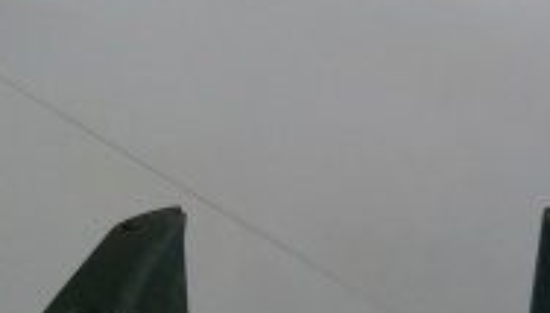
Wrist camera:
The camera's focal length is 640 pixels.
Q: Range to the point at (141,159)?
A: 25.4 cm.
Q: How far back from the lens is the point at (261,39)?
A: 31.5 cm.
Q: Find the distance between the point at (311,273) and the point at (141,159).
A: 8.9 cm.
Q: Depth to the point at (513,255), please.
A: 20.3 cm.
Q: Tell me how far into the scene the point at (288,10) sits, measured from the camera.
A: 33.5 cm.
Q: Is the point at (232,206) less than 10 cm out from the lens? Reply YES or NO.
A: NO.
